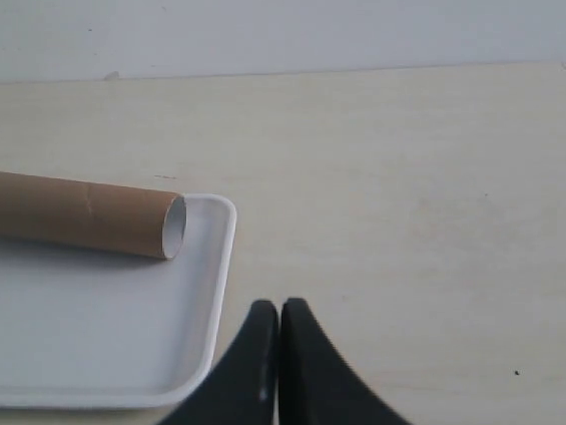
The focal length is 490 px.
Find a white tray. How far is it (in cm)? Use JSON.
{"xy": [71, 328], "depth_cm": 32.8}
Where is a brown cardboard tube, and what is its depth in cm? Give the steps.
Position in the image: (82, 214)
Edge pixels: (69, 244), (76, 181)
Apparent size = √((76 - 69)² + (244 - 181)²) = 63 px
Physical size ≈ 4.7 cm
Distance from the camera = focal length · physical size / apparent size = 490 · 4.7 / 63 = 36.6 cm
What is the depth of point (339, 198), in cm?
43.3
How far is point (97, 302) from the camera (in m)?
0.345
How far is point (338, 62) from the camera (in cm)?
65.1
